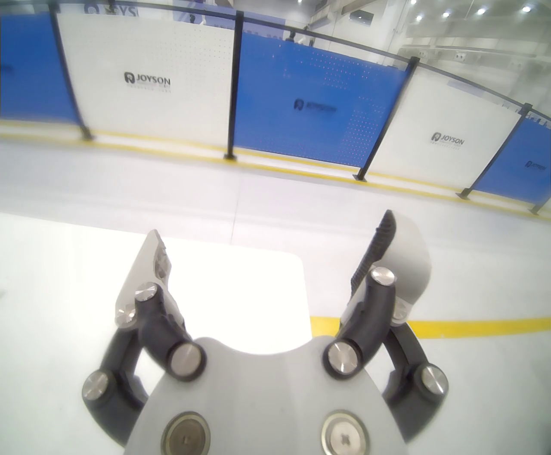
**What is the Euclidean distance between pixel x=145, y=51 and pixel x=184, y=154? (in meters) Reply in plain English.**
Straight line: 0.86 m.

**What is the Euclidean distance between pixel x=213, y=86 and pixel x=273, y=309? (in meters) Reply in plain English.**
Straight line: 1.98 m.

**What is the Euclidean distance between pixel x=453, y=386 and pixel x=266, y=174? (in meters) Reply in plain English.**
Straight line: 1.87 m.

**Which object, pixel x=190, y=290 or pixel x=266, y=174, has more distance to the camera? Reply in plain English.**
Pixel x=266, y=174 is farther.

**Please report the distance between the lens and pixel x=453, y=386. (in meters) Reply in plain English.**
Looks like 0.89 m.

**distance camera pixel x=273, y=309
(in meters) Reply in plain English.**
0.39 m from the camera.

